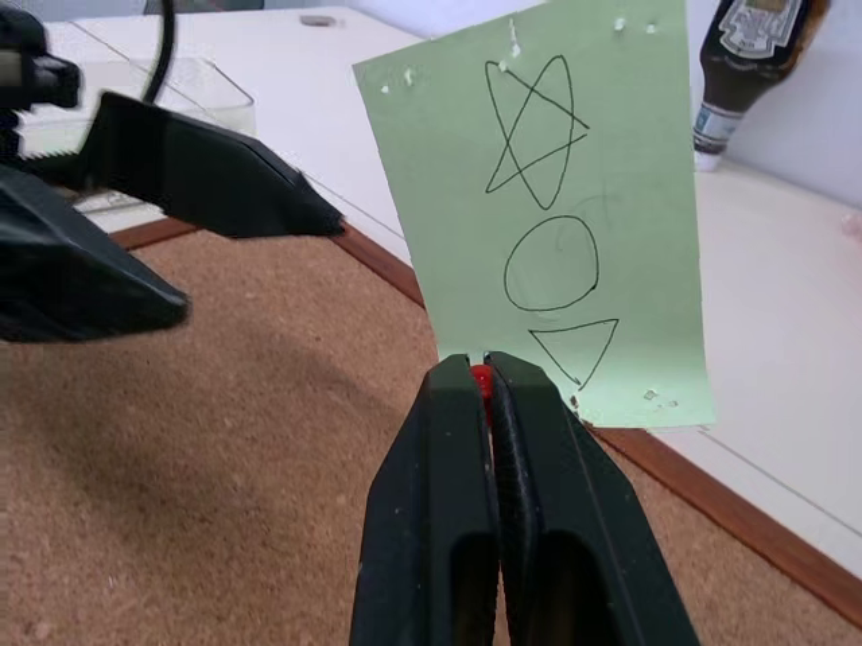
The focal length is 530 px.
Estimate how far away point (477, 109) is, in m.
0.133
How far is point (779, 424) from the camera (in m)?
0.251
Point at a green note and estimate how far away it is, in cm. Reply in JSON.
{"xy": [534, 133], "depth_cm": 13.2}
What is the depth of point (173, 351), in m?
0.217
